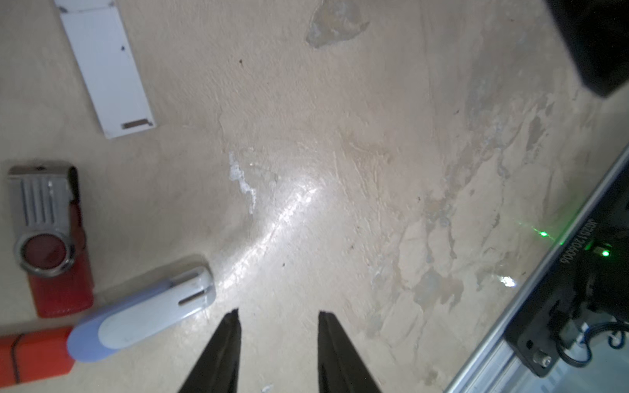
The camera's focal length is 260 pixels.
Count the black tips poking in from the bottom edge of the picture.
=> Two
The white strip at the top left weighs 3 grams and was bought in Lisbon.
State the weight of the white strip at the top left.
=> The white strip weighs 3 grams.
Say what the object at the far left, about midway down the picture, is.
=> A small red item with a silver metal cover
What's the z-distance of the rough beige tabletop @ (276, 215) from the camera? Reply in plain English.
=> About 12.9 centimetres.
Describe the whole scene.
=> A worn beige surface with scuffed, peeling patches fills most of the view, with a few small red, white and lavender items along the left side. Two black gripper tips poke in at the bottom, and dark equipment with green glints sits beyond a metal edge on the right.
